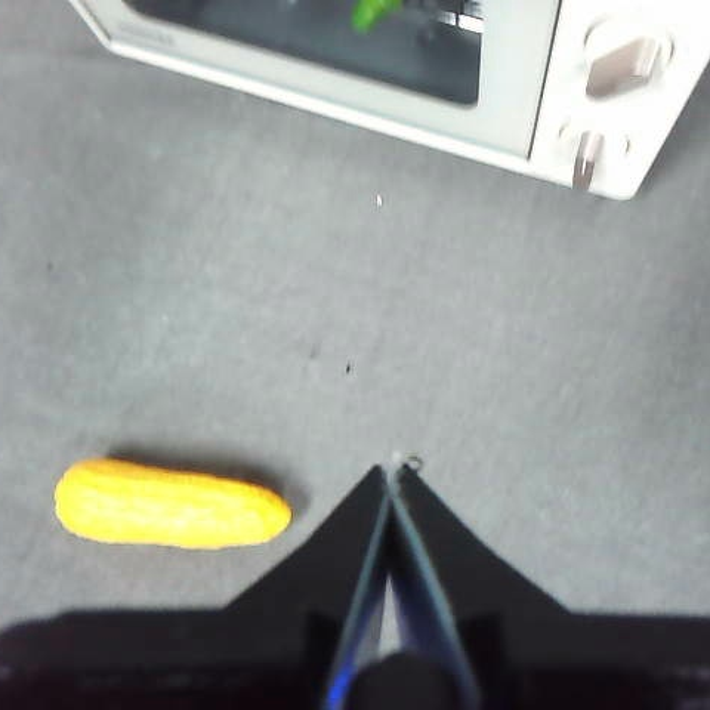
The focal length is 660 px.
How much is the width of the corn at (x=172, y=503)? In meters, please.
It measures about 0.041 meters.
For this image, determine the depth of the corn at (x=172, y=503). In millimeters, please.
369 millimeters from the camera.
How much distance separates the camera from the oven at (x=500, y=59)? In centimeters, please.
32.2 centimeters or so.
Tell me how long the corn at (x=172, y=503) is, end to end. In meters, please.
About 0.134 meters.
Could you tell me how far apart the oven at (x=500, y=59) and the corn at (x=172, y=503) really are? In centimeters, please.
Best guess: 28.8 centimeters.
